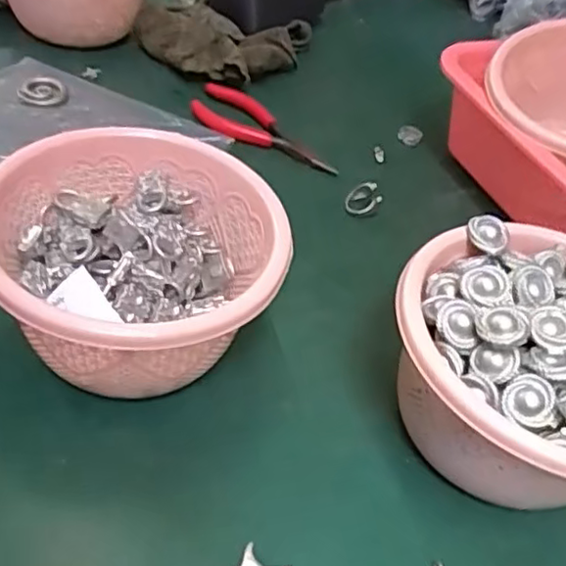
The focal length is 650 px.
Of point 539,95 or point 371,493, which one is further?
point 539,95

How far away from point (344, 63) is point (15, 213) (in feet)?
1.30

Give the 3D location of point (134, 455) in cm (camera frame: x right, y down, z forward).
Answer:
(-7.4, 8.6, 31.7)

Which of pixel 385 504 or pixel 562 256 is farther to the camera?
pixel 562 256

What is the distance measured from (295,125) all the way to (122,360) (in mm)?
322

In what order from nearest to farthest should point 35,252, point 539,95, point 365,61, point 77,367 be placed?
point 77,367 < point 35,252 < point 539,95 < point 365,61

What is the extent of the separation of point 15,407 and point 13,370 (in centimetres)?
2.2

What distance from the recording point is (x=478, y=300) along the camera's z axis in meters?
0.31

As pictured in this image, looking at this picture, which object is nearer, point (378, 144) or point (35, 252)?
point (35, 252)

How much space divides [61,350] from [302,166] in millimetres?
281

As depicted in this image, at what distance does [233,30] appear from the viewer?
570mm

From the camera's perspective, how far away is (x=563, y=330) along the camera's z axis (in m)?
0.30

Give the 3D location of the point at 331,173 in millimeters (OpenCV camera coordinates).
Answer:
(36, -84, 513)

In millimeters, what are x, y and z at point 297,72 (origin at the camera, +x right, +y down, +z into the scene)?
(12, -196, 625)

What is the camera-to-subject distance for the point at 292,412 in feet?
1.17

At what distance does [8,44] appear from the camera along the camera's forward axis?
0.55m

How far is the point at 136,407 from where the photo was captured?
33.6cm

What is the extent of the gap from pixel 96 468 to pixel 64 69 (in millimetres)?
363

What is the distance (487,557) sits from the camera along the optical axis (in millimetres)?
314

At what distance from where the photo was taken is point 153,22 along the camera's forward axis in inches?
22.49

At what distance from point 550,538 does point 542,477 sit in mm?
49

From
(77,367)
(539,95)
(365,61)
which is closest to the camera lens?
(77,367)

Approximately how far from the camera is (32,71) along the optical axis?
0.52 metres
